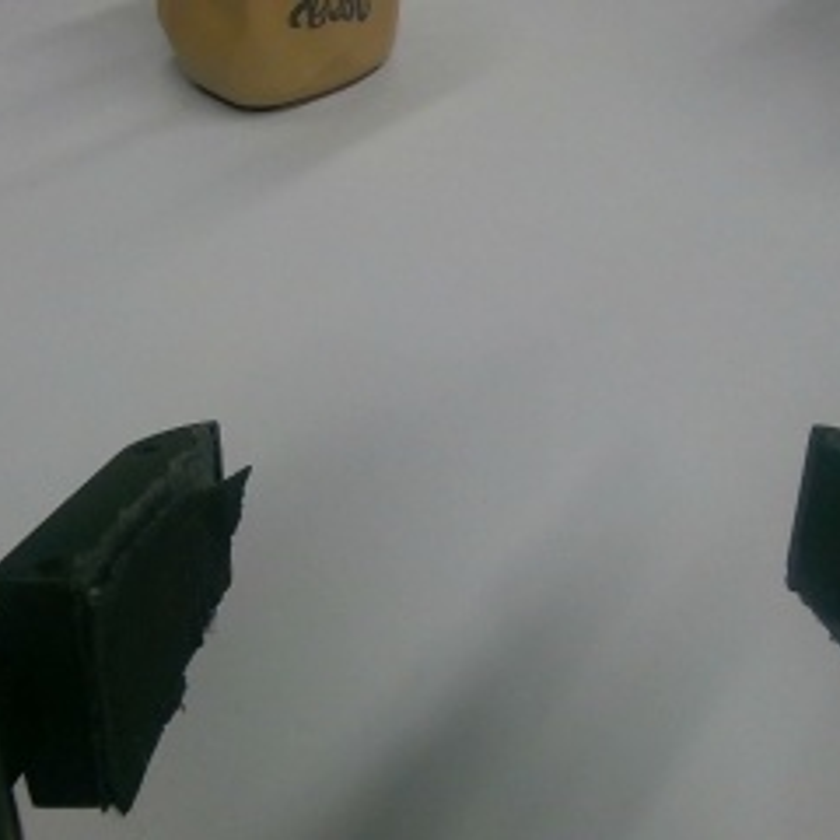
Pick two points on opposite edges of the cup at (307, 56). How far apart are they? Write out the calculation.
True span ≈ 7.5 cm
Edge pixels: (176, 56), (386, 56)
Span in the image = 386 − 176 = 210 px
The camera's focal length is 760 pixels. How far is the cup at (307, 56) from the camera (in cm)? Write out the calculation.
Depth = focal length × true span / span in the image = 760 × 7.5 / 210 = 27.1 cm
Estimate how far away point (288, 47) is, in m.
0.251
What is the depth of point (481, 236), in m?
0.242
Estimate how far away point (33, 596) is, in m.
0.065
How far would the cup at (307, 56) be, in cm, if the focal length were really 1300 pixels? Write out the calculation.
Depth = focal length × true span / span in the image = 1300 × 7.5 / 210 = 46.4 cm
